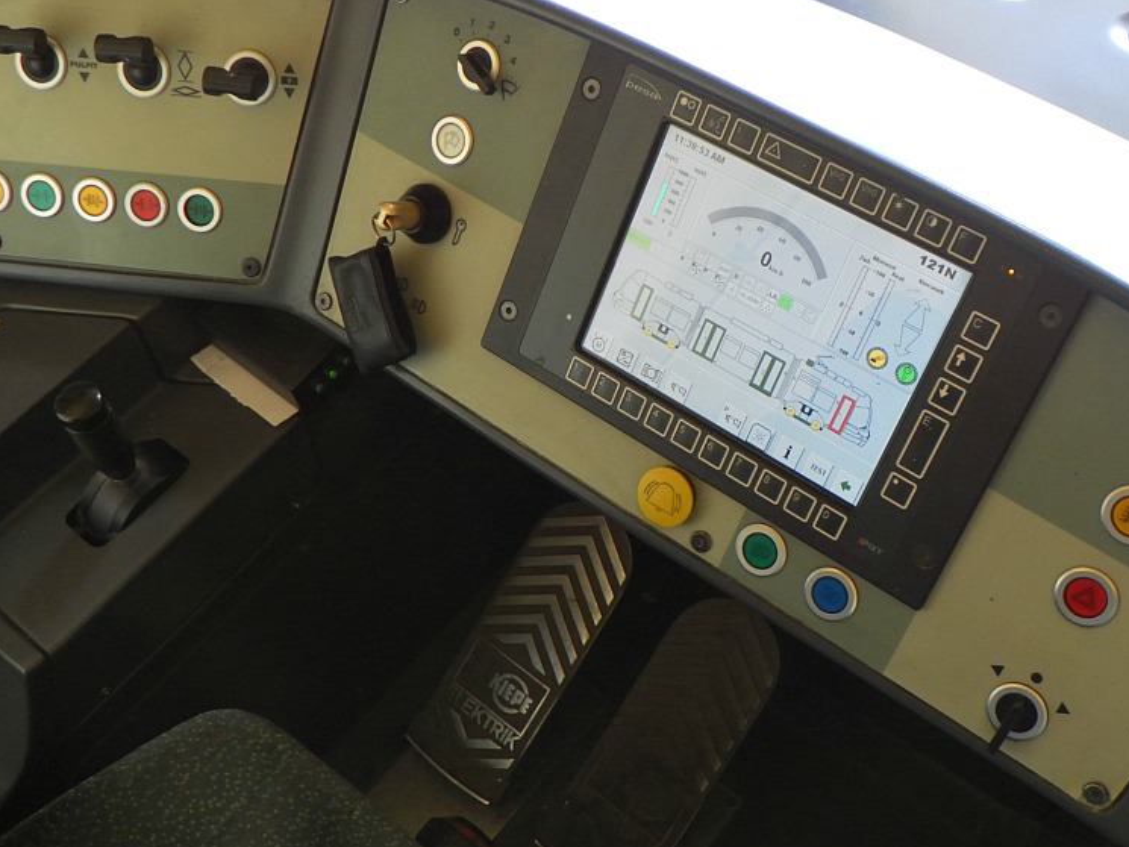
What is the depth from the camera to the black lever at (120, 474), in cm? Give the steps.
Opposite edges: (56, 398), (157, 499)
Actual size parallel to the image plane ≈ 10.4 cm
Size in the image = sqrt((157 - 56)^2 + (499 - 398)^2) = 143 px
Focal length ≈ 1300 px
Depth = focal length * actual size / size in the image = 1300 * 10.4 / 143 = 94.5 cm
